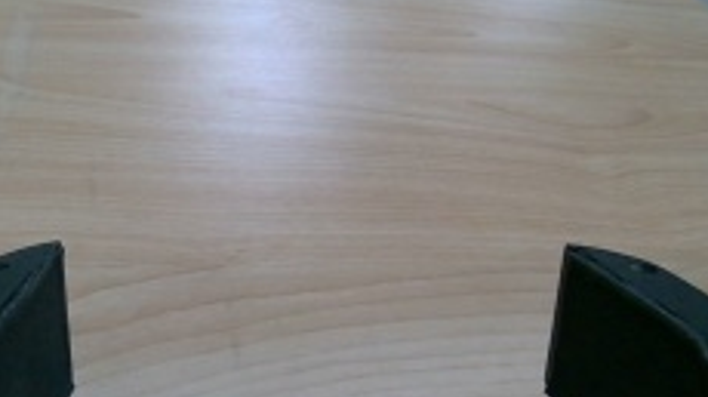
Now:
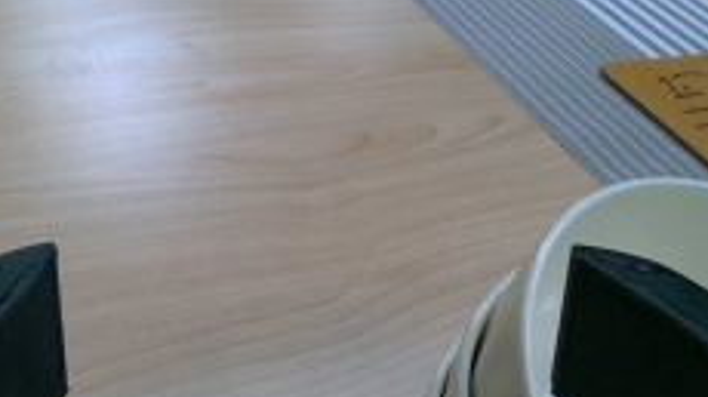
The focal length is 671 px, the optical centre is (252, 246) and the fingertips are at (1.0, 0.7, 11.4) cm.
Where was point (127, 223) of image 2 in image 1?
[407, 152]
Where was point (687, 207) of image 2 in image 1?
out of view
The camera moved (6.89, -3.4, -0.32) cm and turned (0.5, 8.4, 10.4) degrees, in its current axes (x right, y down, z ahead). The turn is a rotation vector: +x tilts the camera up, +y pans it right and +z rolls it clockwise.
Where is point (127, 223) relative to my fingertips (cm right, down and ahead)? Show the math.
Match in image 1: (407, 152)
Lens distortion: small
Corrected for the turn = (407, 152) rotated by (-0.5, -8.4, -10.4) degrees = (288, 143)
Disparity in x = 288 - 127 = 161 px
Pixels from centre = 288 - 252 = 36 px
Depth = (focal length * move right - pixels from centre * move ahead) / disparity = (671 * 6.89 - 36 * (-0.32)) / 161 = (4623.19 - (-11.52)) / 161 = 4634.71 / 161 = 28.8 cm
Right of the camera = (x - centre x) * depth / focal length = (127 - 252) * 28.8 / 671 = -5.4 cm
Down from the camera = (y - centre y) * depth / focal length = (223 - 246) * 28.8 / 671 = -1.0 cm
From the fingertips = (right, down, depth) - fingertips = (-5.4, -1.0, 28.8) - (1.0, 0.7, 11.4) = (-6.4, -1.7, 17.4) cm
Would the fingertips close on that exact spot? no
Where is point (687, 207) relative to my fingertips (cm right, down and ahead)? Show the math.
Match in image 1: out of view, so can't triangulate
Depth ~ 16.7 cm
Right of the camera = (x - centre x) * depth / focal length = (687 - 252) * 16.7 / 671 = 10.8 cm
Down from the camera = (y - centre y) * depth / focal length = (207 - 246) * 16.7 / 671 = -1.0 cm
From the fingertips = (right, down, depth) - fingertips = (10.8, -1.0, 16.7) - (1.0, 0.7, 11.4) = (9.8, -1.7, 5.3) cm
Would the fingertips close on that exact spot? no
